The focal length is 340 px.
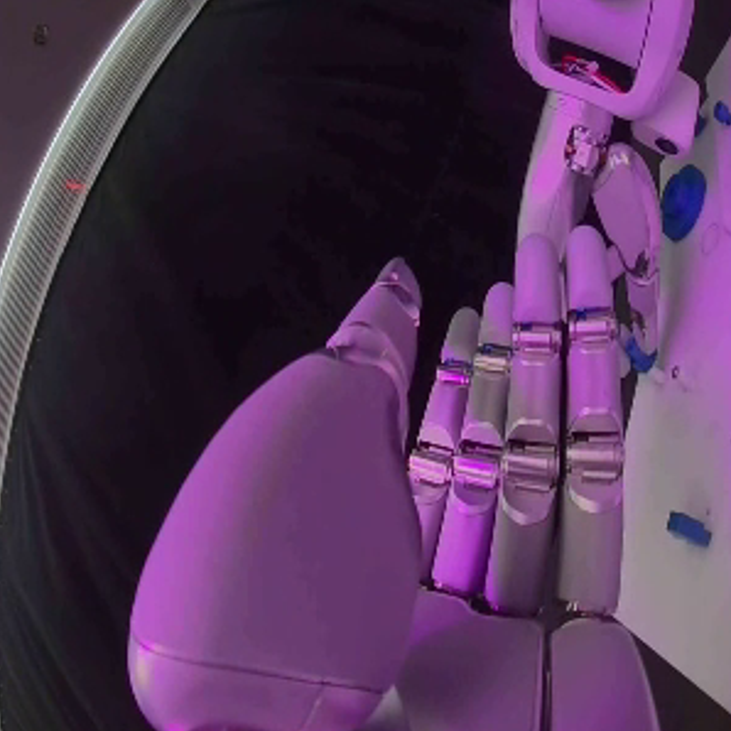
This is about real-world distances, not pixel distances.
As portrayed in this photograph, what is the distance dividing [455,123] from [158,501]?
864 mm

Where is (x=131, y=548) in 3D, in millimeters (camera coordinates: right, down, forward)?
(-504, 306, 575)

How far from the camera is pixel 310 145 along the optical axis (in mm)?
688

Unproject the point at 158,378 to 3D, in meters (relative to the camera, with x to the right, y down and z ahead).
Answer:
(-0.445, 0.018, 0.645)

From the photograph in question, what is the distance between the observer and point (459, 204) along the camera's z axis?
57.6cm

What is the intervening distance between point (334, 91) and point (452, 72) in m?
0.278

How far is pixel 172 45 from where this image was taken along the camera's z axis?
1.052m

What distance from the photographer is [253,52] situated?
852 mm

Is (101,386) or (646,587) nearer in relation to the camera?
(646,587)

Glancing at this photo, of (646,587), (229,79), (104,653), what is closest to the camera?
(646,587)

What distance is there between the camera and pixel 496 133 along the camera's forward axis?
59.5 centimetres

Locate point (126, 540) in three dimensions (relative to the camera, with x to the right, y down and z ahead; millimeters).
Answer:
(-521, 297, 581)

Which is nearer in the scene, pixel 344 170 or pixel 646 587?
pixel 646 587

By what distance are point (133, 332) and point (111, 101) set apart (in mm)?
915

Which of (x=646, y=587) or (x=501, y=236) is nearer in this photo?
(x=646, y=587)

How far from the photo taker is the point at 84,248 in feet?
2.800

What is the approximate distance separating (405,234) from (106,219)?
94.7cm

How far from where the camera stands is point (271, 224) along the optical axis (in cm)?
65.9

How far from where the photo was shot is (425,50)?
0.693 meters

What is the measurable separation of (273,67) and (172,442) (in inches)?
32.89

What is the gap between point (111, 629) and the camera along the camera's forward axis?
0.542m

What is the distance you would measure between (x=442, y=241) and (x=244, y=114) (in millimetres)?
619

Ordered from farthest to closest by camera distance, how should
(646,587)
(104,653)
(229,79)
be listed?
(229,79) → (104,653) → (646,587)
